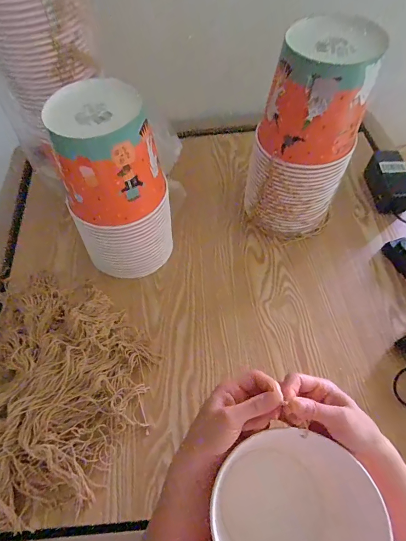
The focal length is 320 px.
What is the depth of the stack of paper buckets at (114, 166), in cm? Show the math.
Edge pixels: (83, 80), (143, 277)
Physical span ≈ 33.1 cm
Apparent span = √((143 − 83)² + (277 − 80)²) = 206 px
Distance = focal length × physical span ÷ apparent span = 320 × 33.1 ÷ 206 = 51.4 cm
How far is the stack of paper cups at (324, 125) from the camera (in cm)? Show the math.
Edge pixels: (344, 15), (274, 234)
Physical span ≈ 38.1 cm
Apparent span = √((344 − 274)² + (234 − 15)²) = 230 px
Distance = focal length × physical span ÷ apparent span = 320 × 38.1 ÷ 230 = 53.0 cm
